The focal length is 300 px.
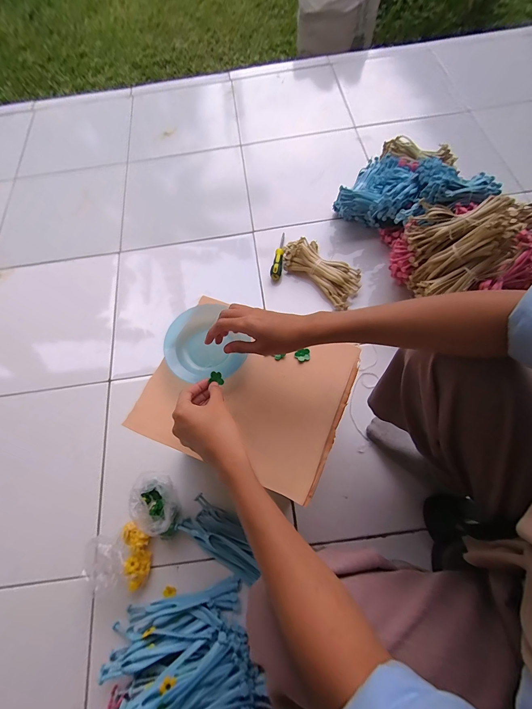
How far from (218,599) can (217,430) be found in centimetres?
41.8

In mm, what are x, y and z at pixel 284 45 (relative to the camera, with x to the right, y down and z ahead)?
(98, -1618, 1570)

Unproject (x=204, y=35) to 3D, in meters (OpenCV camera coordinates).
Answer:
(-0.336, -1.752, 1.647)

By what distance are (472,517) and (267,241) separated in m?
0.782

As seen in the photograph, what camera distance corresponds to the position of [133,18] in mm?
1707

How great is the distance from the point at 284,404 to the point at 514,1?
106.77 inches

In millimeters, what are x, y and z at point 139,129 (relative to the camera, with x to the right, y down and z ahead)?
(-567, -1009, 1343)

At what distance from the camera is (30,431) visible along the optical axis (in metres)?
0.749

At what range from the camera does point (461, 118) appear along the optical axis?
0.990 metres

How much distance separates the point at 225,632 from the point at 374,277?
35.07 inches

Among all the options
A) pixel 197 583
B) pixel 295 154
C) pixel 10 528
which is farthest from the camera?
pixel 295 154

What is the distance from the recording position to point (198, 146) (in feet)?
4.624

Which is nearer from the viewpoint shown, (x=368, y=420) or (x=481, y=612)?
(x=481, y=612)

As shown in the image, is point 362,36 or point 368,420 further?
point 362,36

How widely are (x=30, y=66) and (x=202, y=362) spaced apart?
2.215 metres

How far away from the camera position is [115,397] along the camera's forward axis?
0.718 m

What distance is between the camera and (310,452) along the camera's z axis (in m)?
0.423

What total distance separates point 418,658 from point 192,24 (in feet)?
8.575

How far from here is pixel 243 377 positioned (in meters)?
0.442

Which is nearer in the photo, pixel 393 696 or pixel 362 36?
pixel 393 696

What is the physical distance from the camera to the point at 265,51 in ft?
5.091

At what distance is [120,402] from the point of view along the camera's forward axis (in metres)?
0.720

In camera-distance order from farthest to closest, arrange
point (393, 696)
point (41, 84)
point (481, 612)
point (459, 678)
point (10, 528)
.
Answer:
point (41, 84) > point (10, 528) > point (481, 612) > point (459, 678) > point (393, 696)
